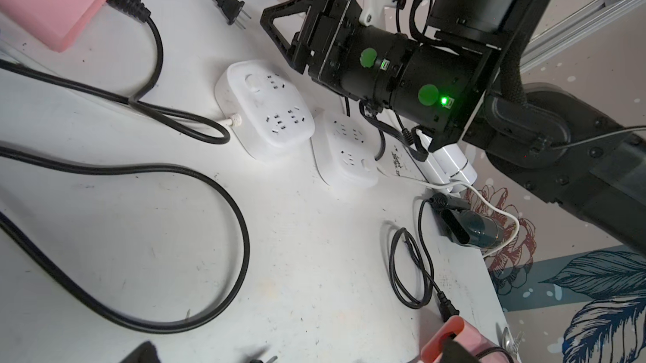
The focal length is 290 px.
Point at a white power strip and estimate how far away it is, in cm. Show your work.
Pixel: (346, 163)
Endpoints: (333, 112), (351, 186)
Span in pixels = √((351 - 333)² + (186 - 112)²) = 76 px
True span ≈ 9.6 cm
Depth = focal length · true span / span in pixels = 290 · 9.6 / 76 = 36.6 cm
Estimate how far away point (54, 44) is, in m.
0.20
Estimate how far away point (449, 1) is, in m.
0.20
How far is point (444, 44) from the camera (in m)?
0.22
